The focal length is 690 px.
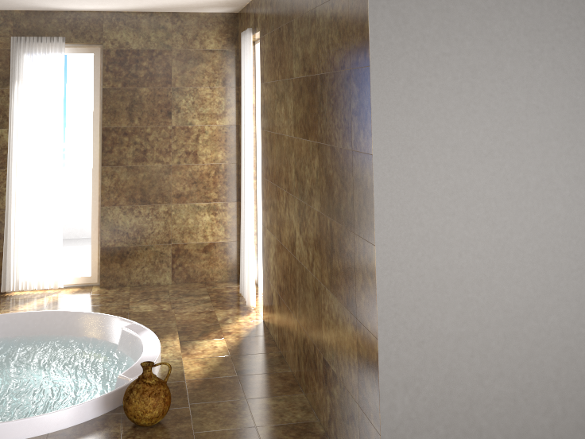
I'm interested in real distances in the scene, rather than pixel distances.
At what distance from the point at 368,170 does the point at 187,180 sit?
382 cm

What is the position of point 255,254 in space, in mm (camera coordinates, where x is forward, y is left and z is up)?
(6527, 337, -303)

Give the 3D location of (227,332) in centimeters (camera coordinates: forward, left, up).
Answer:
(533, 47, -78)

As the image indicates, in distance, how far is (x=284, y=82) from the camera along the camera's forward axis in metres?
4.39

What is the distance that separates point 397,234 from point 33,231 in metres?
4.32

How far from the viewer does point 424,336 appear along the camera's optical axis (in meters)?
2.98

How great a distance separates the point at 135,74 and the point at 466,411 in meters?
4.32

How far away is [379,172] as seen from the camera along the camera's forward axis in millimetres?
2839

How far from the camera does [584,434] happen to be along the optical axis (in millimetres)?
3198

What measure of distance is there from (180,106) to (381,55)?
388 cm

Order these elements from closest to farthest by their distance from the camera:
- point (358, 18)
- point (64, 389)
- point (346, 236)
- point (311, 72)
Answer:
point (358, 18) → point (346, 236) → point (311, 72) → point (64, 389)

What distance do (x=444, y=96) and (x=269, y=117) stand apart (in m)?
2.26

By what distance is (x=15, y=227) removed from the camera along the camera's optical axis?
619 centimetres

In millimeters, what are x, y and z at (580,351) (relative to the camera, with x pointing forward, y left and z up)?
(3143, -1183, -515)

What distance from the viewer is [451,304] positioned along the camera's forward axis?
299 cm

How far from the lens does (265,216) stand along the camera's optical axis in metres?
5.32

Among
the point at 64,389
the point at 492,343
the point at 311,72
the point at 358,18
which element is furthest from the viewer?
the point at 64,389

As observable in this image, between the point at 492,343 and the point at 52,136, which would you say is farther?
the point at 52,136

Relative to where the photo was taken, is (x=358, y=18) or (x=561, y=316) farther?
(x=561, y=316)

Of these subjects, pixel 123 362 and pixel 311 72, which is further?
pixel 123 362

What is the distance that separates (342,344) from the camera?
3.45m

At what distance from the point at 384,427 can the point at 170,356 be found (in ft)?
6.06

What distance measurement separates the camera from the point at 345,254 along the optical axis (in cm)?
330
